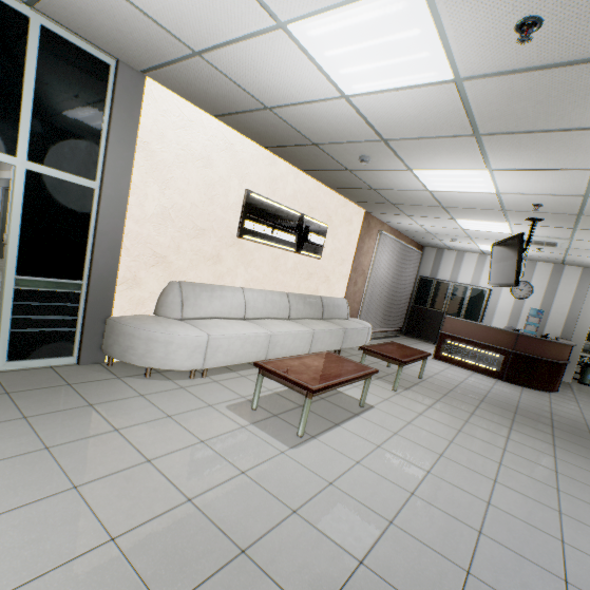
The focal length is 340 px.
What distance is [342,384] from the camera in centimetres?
377

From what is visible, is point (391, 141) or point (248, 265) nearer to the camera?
point (391, 141)

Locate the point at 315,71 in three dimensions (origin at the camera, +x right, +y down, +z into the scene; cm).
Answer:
(16, -192, 303)

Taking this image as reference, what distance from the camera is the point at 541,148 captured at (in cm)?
361

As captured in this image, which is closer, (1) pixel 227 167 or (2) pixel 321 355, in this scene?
(2) pixel 321 355

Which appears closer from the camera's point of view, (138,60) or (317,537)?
(317,537)

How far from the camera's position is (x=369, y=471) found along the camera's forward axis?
295 centimetres

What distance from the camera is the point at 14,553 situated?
1503 mm

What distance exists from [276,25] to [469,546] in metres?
3.95

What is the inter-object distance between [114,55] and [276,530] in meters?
4.43

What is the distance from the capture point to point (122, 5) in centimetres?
266

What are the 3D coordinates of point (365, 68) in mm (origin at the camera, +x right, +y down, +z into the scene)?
(563, -1823, 2858)

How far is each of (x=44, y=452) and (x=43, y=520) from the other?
2.16 ft

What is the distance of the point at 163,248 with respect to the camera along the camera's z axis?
4331 mm

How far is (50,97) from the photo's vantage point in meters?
3.17

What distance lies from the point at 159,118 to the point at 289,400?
3.68m

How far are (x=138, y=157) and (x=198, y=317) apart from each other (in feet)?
6.82

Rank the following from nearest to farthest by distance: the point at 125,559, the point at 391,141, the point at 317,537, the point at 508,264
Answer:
the point at 125,559, the point at 317,537, the point at 391,141, the point at 508,264

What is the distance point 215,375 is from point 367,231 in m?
5.95

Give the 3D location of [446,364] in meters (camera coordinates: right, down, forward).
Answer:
(3.85, 1.80, 8.70)

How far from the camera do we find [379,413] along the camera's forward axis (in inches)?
172

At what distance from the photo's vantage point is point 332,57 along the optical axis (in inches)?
110

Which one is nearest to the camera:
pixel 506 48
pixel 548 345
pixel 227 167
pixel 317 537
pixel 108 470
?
pixel 317 537
